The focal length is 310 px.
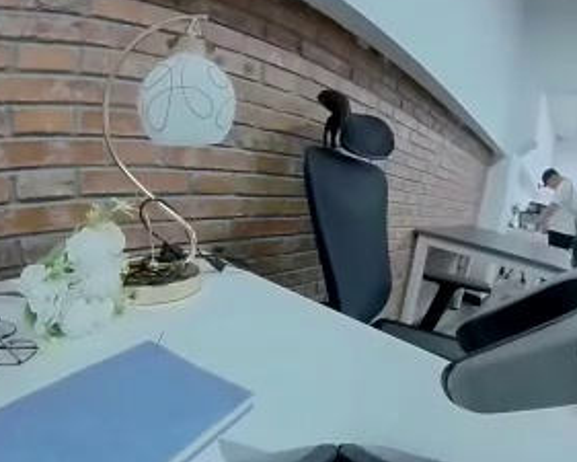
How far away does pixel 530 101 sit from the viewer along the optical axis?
7.191 ft

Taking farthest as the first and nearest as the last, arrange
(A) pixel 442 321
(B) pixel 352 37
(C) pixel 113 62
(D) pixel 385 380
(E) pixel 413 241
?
(A) pixel 442 321 > (E) pixel 413 241 > (B) pixel 352 37 > (C) pixel 113 62 > (D) pixel 385 380

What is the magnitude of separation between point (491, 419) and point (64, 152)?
0.772 metres

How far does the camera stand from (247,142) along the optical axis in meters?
0.828

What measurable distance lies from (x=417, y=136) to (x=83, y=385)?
1.561 metres

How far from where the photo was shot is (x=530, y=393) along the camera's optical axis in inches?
3.55

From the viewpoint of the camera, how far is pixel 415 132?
1409 millimetres

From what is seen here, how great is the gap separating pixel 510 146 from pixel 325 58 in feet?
7.310

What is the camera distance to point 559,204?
260.6 centimetres

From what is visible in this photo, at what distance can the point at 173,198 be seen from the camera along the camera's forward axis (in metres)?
0.719

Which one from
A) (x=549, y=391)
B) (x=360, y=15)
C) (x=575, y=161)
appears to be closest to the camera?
(x=549, y=391)

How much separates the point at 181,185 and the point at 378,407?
0.644 metres

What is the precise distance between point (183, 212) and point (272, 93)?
396 millimetres

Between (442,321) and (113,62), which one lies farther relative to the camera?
(442,321)

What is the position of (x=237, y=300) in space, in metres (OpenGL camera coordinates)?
(-0.078, -0.102, -0.459)

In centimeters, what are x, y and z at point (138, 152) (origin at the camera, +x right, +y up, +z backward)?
(-31.5, 17.1, -65.2)

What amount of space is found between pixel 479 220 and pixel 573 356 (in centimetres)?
290.5

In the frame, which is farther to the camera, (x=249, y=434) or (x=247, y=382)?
(x=247, y=382)

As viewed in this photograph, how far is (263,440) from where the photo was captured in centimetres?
19.8

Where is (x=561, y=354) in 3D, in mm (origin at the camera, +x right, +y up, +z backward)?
(103, -42, -84)

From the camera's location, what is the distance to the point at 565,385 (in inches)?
3.21

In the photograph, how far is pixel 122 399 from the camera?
0.219m

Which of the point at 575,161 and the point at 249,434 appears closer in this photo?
the point at 249,434
